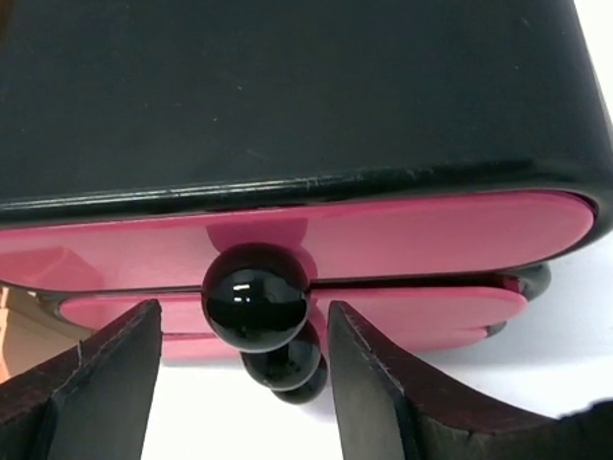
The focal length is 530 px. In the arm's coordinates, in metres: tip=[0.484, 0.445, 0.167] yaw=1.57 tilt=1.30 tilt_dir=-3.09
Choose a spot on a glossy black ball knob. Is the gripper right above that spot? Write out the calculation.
Glossy black ball knob: at (255, 298)
Spot straight below the gripper: (241, 313)
Offset right in the image: about 0.007 m
Offset up in the image: about 0.000 m
Image right, in the arm's axes = (cos(yaw), sin(yaw)) = (cos(1.57), sin(1.57)) = (0.001, 1.000)
Image up, in the arm's axes = (-sin(yaw), cos(yaw)) = (-1.000, 0.001)
Move = offset right * image right + offset up * image up = 0.007 * (0.001, 1.000) + 0.000 * (-1.000, 0.001) = (0.000, 0.007) m
Goal = tip + move = (0.484, 0.445) + (0.000, 0.007) = (0.484, 0.452) m
Length of the move = sqrt(0.000^2 + 0.007^2) = 0.007 m
Lined up (within 0.02 m)? 0.007 < 0.02, so yes
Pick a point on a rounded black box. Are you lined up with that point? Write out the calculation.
Rounded black box: at (276, 63)
Spot straight below the gripper: (241, 313)
Offset right in the image: about 0.016 m
Offset up in the image: about 0.056 m
Image right, in the arm's axes = (cos(yaw), sin(yaw)) = (cos(1.57), sin(1.57)) = (0.001, 1.000)
Image up, in the arm's axes = (-sin(yaw), cos(yaw)) = (-1.000, 0.001)
Move = offset right * image right + offset up * image up = 0.016 * (0.001, 1.000) + 0.056 * (-1.000, 0.001) = (-0.056, 0.016) m
Goal = tip + move = (0.484, 0.445) + (-0.056, 0.016) = (0.428, 0.461) m
Length of the move = sqrt((-0.056)^2 + 0.016^2) = 0.058 m
Lined up (within 0.02 m)? 0.058 >= 0.02, so no
